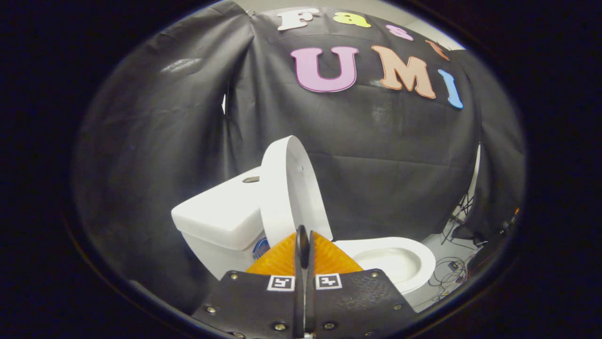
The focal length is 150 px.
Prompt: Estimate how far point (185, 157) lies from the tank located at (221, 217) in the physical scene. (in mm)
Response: Straight line: 472 millimetres.

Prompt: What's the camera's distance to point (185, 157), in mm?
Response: About 438 millimetres.

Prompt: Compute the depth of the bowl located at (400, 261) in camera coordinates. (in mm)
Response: 392 millimetres from the camera.

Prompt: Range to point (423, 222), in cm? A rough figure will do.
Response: Close to 68 centimetres.

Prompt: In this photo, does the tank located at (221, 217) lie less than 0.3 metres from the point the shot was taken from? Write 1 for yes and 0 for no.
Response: 1

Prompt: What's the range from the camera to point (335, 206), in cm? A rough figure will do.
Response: Estimated at 75 centimetres.

